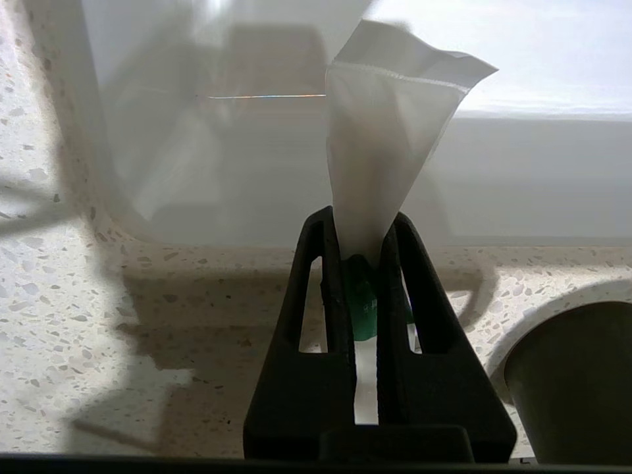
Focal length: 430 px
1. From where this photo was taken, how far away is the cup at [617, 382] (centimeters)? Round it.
13 centimeters
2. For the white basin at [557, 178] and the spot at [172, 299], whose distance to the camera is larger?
The white basin at [557, 178]
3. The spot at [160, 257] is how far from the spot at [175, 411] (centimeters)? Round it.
8 centimeters
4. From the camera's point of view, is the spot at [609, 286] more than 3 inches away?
Yes
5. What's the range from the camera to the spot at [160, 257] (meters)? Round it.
0.13 meters
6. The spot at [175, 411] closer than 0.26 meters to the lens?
Yes
